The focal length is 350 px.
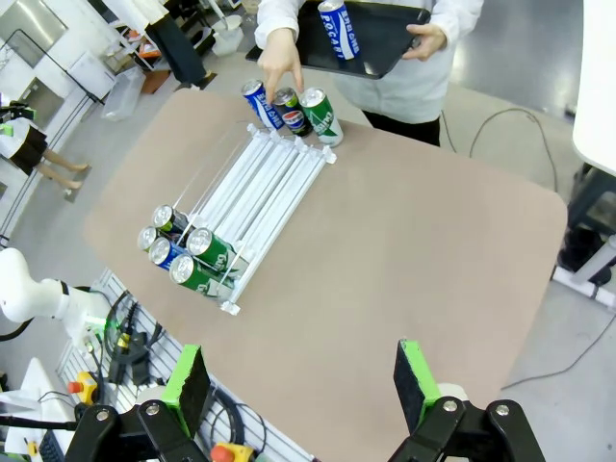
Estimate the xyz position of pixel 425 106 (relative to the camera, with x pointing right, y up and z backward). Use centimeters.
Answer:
(31.9, 35.1, -82.6)

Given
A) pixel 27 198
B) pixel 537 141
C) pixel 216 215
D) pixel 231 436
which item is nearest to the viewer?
pixel 231 436

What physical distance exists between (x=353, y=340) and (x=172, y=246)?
1.143 ft

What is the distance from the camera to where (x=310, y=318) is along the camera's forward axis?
0.638 metres

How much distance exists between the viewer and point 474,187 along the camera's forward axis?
0.555m

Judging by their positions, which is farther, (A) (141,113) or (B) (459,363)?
(A) (141,113)

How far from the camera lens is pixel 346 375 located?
0.565 m

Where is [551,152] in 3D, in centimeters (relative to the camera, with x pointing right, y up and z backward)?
(114.9, 41.2, -129.8)

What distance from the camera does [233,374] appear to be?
683 millimetres

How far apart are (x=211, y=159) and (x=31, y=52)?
11.630 feet

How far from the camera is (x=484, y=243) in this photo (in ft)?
1.693

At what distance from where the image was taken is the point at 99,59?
3.140 metres

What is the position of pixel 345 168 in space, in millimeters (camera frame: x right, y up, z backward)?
(88, 151, -715)

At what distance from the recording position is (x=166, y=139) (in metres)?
1.033

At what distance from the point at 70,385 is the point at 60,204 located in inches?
111.81

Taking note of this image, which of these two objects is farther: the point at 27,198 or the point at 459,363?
the point at 27,198

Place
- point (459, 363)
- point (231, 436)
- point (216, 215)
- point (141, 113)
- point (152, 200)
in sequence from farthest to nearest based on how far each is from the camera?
point (141, 113) → point (152, 200) → point (216, 215) → point (231, 436) → point (459, 363)

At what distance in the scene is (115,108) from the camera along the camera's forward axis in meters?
2.890

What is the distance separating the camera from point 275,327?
2.222ft

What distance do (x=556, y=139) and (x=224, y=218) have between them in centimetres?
153.5

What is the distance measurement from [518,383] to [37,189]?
4.974 metres

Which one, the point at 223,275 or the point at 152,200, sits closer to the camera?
the point at 223,275

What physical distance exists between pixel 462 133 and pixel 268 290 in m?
1.384
